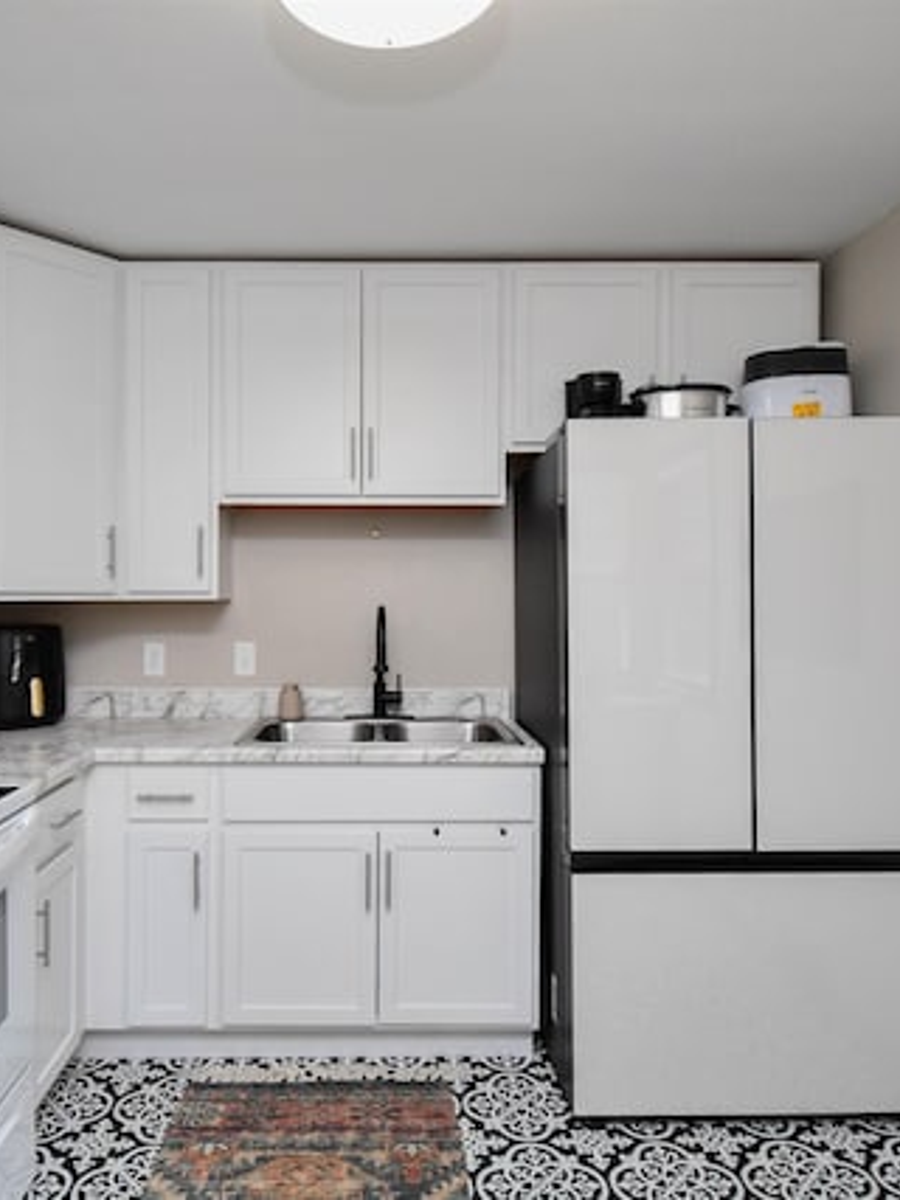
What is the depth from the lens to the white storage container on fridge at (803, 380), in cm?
215.6
